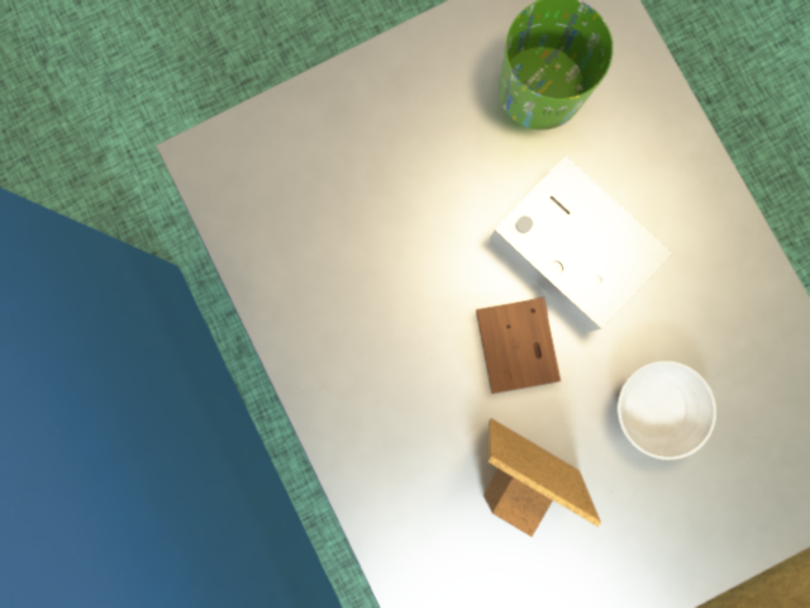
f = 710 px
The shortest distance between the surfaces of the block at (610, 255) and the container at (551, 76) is 5.4 cm.
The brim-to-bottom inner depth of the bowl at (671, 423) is 4.4 cm.
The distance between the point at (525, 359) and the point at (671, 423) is 20.9 cm.
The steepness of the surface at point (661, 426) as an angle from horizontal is 0 deg.
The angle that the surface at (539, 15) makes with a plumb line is 3 deg.
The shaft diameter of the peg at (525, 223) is 2.2 cm.
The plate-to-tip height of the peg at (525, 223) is 1.3 cm.
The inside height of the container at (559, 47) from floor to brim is 12.1 cm.
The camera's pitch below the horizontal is 84 deg.
